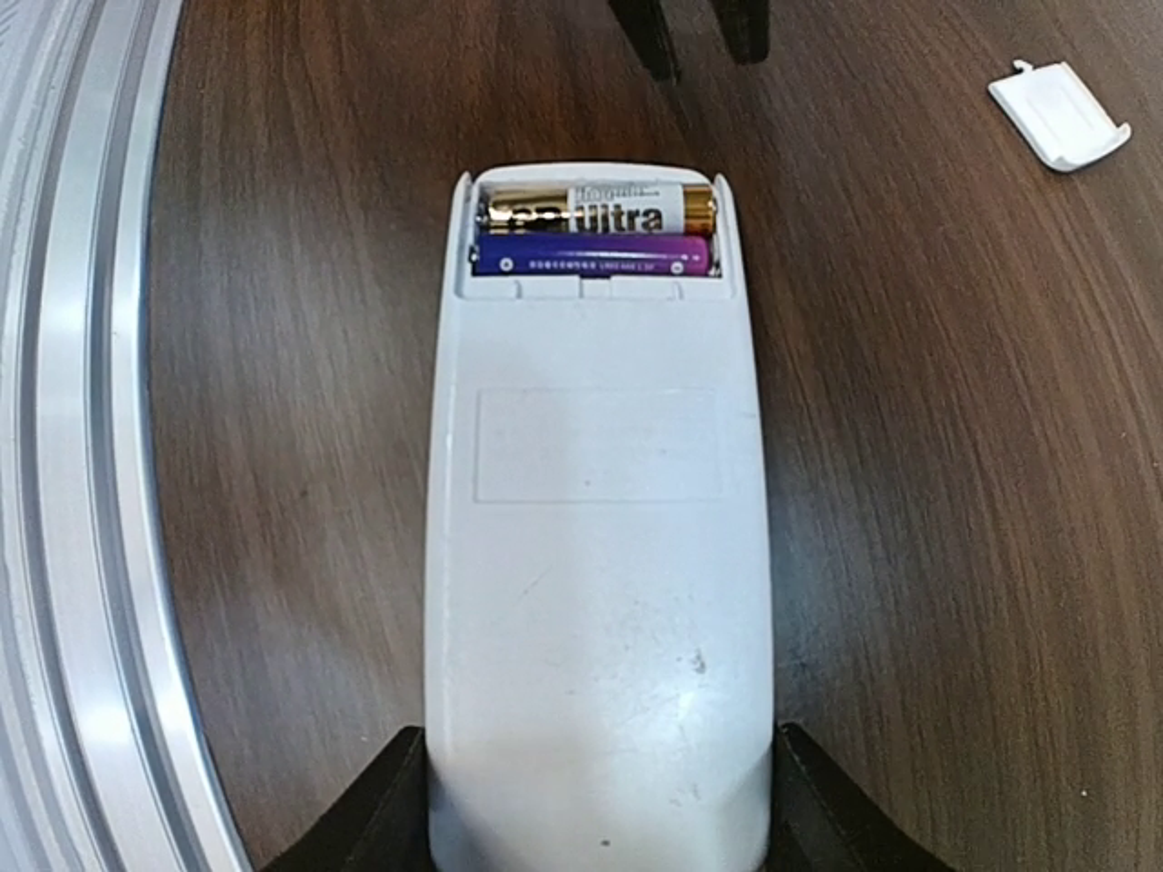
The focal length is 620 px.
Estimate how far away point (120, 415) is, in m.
0.116
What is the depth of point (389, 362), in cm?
11.9
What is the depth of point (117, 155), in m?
0.130
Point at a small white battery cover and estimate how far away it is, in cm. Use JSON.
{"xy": [1047, 100], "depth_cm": 13.4}
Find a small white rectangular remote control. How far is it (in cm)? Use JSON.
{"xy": [600, 698], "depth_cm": 8.2}
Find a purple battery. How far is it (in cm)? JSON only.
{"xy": [587, 255], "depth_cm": 10.3}
